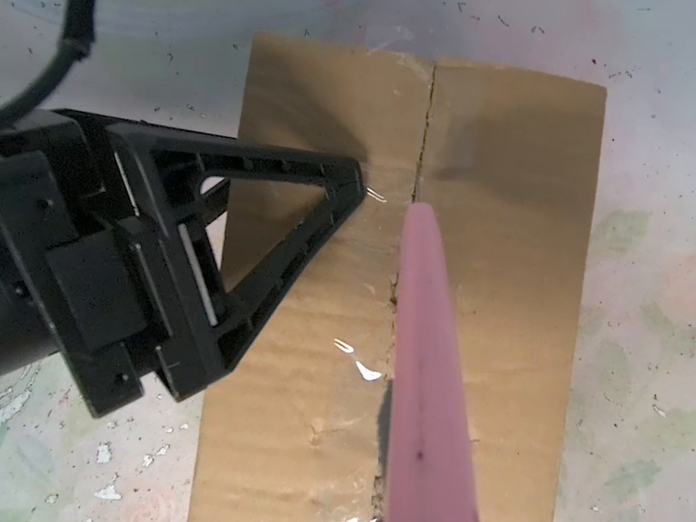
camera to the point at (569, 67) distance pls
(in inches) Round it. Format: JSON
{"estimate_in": 14}
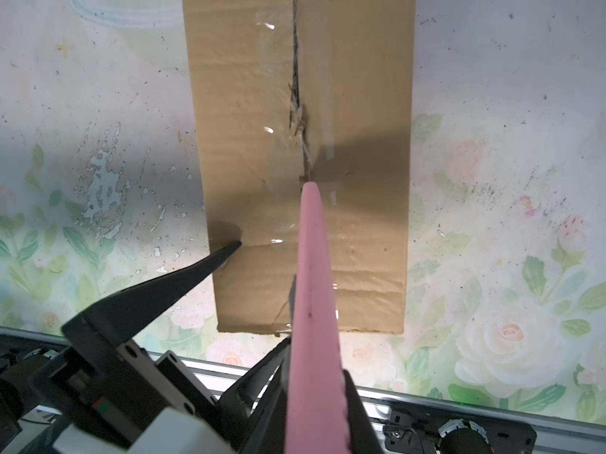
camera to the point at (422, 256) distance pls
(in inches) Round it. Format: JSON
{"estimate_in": 13}
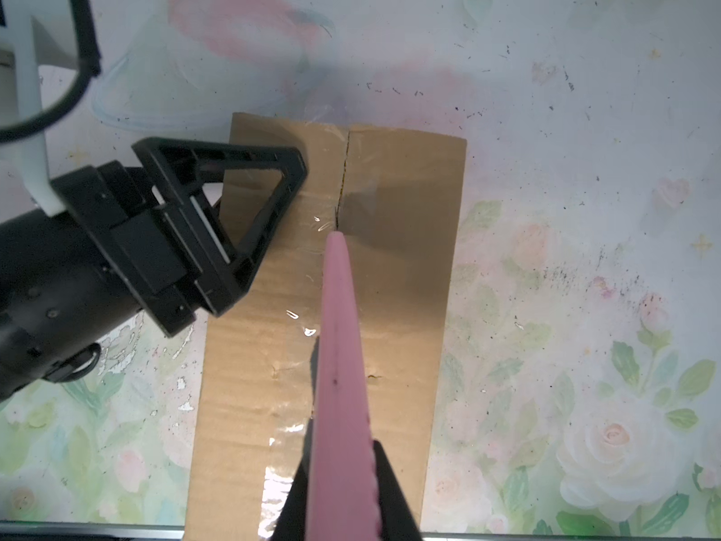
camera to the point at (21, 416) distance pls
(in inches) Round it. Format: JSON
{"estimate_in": 12}
